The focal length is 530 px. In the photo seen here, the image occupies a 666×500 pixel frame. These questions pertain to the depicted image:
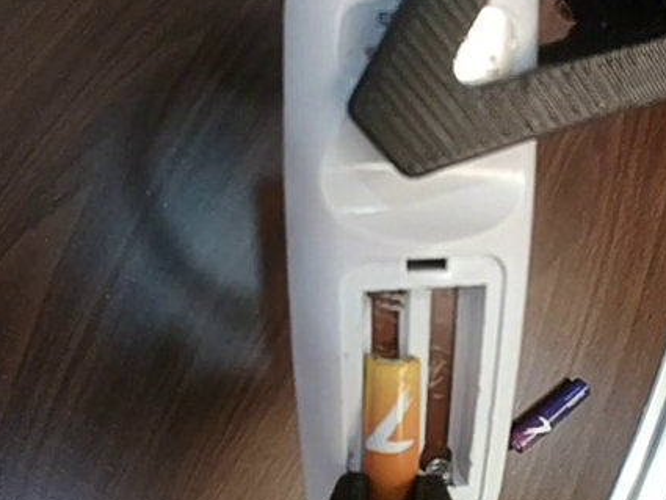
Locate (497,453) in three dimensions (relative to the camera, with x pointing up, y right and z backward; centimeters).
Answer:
(-4.2, 3.3, -9.8)

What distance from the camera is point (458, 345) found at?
95 millimetres

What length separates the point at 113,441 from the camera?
6.93 inches

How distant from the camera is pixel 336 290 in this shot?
0.281 ft

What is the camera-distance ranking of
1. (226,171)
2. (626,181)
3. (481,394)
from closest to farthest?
(481,394) → (226,171) → (626,181)

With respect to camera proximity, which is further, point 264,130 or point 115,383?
point 264,130

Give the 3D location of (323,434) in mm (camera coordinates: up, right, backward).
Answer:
(-34, -2, -94)

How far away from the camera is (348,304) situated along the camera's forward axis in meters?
0.087

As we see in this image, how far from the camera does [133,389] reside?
0.181 metres

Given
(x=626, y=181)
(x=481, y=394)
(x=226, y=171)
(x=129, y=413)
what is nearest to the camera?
(x=481, y=394)

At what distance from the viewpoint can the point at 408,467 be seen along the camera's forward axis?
8.9 centimetres

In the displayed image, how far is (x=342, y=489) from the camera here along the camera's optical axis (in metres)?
0.086

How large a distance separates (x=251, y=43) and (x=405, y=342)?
164 mm

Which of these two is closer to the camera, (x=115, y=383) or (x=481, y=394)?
(x=481, y=394)

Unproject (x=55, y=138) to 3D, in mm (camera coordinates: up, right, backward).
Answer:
(43, -111, -188)

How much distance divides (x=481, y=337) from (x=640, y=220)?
0.203 meters

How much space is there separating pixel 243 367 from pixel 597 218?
0.583ft

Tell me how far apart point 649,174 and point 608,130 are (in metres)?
0.035

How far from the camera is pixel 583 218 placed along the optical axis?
0.763ft

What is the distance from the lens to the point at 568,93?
2.66 inches

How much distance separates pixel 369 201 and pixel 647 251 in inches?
8.77

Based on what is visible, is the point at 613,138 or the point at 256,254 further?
the point at 613,138
